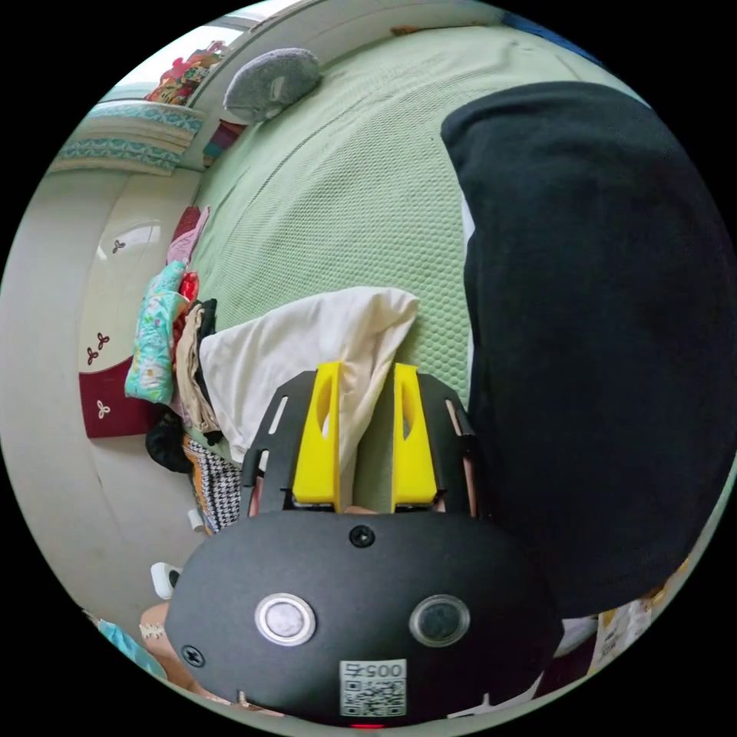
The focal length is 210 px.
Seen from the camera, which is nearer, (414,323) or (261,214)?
(414,323)

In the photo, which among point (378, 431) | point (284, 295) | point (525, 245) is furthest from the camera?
point (284, 295)

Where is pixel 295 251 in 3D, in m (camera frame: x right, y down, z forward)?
(-0.124, -0.201, 0.310)

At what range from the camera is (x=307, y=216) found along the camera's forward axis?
11.49 inches

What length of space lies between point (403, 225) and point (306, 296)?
0.552ft

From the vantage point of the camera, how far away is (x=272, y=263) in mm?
344

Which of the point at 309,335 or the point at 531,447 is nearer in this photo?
the point at 531,447

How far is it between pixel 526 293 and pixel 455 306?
0.108 metres

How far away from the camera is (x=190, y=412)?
60.6 centimetres

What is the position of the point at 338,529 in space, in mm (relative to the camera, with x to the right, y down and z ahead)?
(-8, 39, 45)

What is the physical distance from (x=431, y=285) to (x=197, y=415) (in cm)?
62.5

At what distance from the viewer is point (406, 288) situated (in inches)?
8.18

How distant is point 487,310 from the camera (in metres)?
0.099

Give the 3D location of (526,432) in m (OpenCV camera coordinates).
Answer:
(0.065, 0.025, 0.074)

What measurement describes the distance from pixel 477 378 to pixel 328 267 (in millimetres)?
245

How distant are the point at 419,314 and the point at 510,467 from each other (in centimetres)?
15.9

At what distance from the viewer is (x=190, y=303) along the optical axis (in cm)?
67.7

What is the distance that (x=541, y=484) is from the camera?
65 millimetres

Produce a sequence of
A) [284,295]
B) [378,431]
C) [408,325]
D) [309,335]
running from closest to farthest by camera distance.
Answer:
[408,325], [378,431], [309,335], [284,295]

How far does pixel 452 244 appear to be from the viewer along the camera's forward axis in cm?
17.4

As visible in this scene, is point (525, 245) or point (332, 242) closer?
point (525, 245)

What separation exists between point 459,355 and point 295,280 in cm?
27.2

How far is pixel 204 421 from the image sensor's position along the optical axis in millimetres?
481
